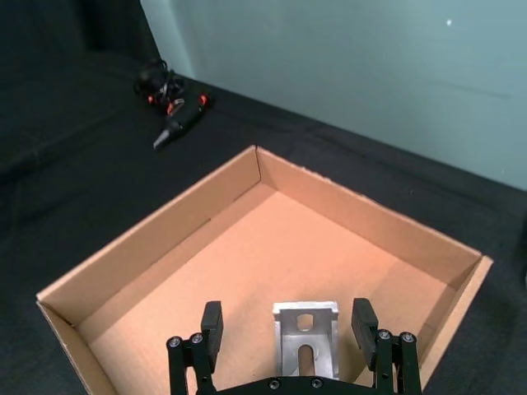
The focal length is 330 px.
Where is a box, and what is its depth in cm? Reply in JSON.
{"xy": [264, 232], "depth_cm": 27.4}
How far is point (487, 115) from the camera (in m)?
0.507
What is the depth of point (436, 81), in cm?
53.0
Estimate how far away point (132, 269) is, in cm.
24.7
